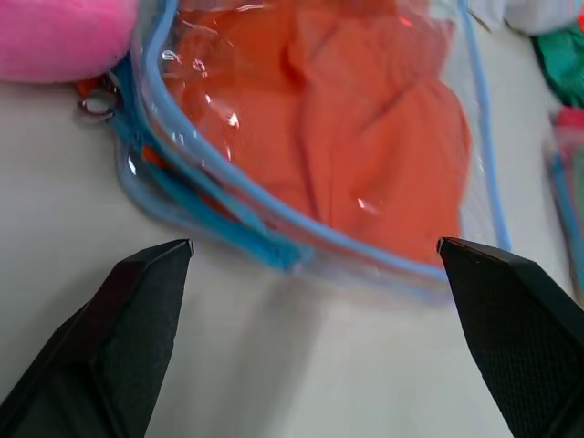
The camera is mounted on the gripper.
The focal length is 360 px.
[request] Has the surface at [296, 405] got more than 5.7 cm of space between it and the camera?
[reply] yes
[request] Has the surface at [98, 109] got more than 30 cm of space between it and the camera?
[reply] no
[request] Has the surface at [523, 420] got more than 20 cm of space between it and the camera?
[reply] no
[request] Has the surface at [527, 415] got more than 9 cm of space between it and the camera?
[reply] no
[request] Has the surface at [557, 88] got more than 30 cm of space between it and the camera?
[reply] yes
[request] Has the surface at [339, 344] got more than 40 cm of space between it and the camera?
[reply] no
